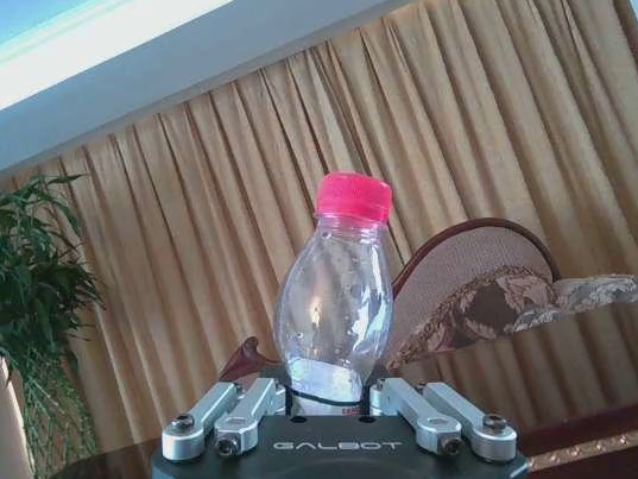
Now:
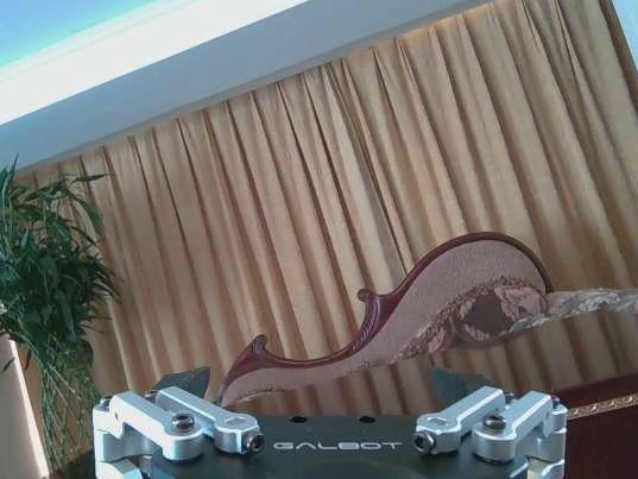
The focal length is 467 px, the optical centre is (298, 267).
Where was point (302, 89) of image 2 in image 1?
[287, 76]
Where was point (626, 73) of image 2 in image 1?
[631, 41]
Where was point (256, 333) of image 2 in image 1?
[248, 334]
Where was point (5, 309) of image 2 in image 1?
out of view
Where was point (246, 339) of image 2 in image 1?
[239, 340]
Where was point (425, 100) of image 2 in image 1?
[417, 81]
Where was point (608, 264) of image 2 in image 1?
[618, 247]
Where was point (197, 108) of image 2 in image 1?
[178, 101]
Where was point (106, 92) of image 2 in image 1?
[76, 86]
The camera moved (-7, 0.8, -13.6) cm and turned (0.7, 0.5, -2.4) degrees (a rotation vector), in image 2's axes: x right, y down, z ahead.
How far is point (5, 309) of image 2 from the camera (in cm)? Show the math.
Same point in image 1: out of view, so can't triangulate
Estimated depth ≈ 233.9 cm
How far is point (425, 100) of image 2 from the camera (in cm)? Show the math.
Same point in image 1: (417, 81)
Lens distortion: small
Corrected for the turn = (417, 81) rotated by (-0.7, -0.5, 2.4) degrees = (420, 93)
Shift in y = 93 − 100 = -7 px, too small to triangulate
Estimated depth ≈ 275.9 cm
